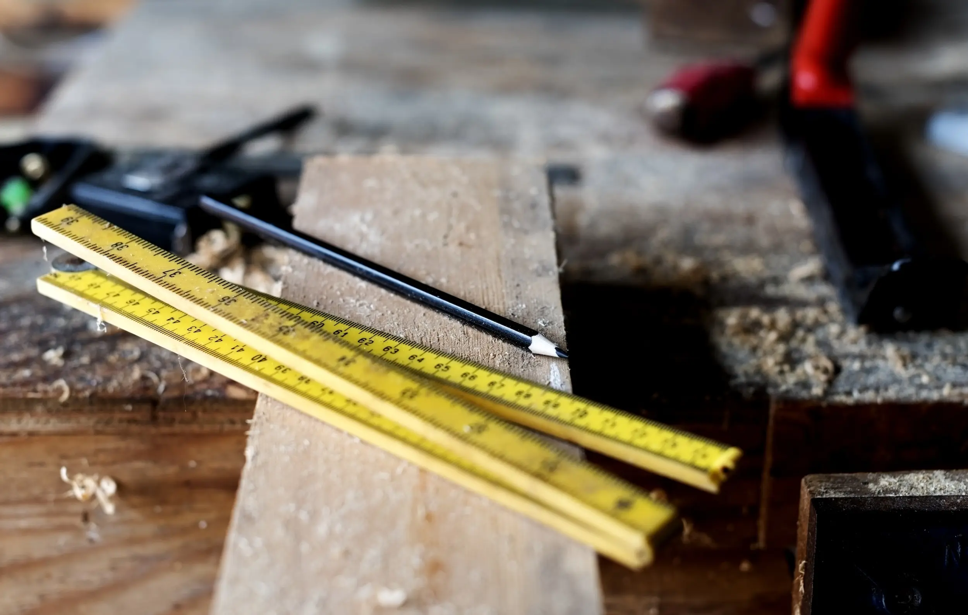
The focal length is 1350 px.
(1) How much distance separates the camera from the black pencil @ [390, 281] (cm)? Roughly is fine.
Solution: 48 cm
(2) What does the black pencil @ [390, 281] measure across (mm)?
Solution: 6 mm
